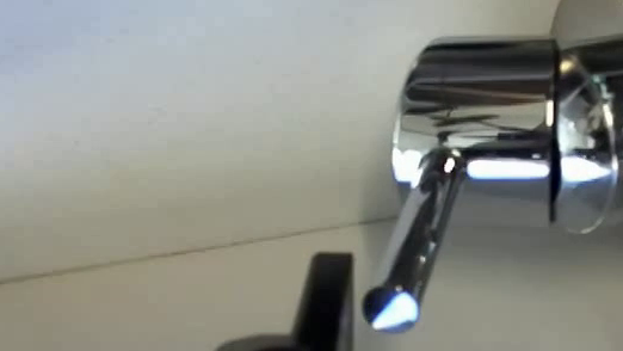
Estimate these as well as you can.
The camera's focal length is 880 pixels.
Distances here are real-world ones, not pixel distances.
### How far do you reckon the spot at pixel (x=402, y=38) is from the spot at pixel (x=147, y=269)?
100 mm

### Between the spot at pixel (x=140, y=326) and the spot at pixel (x=297, y=61), how far is it?
84 mm

### Say the depth of the spot at pixel (x=110, y=276).
255 mm

